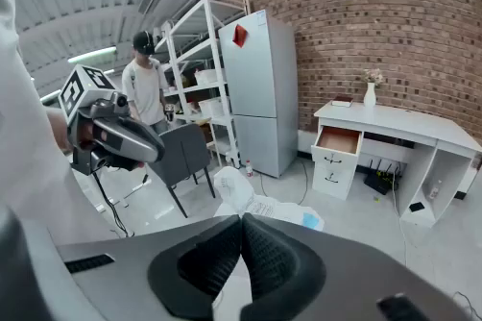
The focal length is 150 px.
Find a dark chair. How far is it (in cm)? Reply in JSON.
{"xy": [183, 152], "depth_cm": 105.8}
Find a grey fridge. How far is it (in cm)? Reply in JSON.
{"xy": [259, 86], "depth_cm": 130.9}
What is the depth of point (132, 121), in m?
0.230
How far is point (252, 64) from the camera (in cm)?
126.0
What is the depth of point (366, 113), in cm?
98.1
